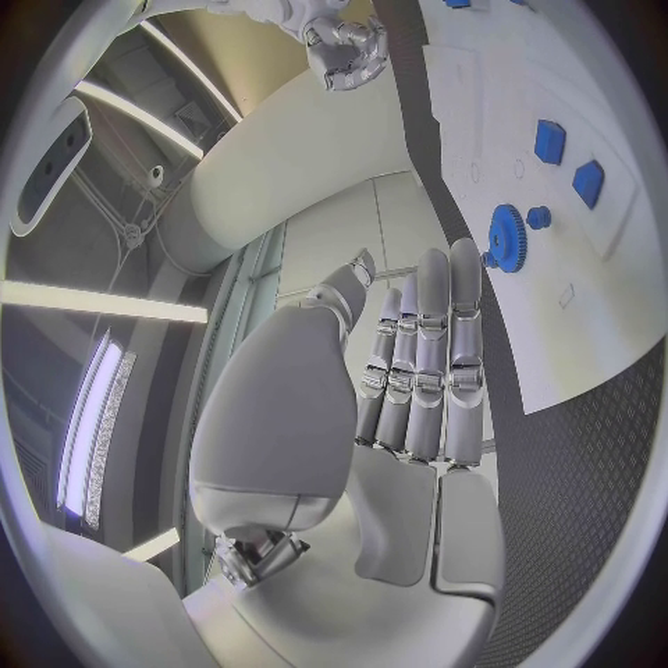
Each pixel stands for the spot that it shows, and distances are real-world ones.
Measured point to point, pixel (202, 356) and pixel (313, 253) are 1.14 m apart.
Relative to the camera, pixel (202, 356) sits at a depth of 1.32 m.
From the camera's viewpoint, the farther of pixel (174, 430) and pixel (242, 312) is pixel (242, 312).
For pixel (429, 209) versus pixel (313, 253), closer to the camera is pixel (429, 209).
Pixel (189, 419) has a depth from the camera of 1.10 m.
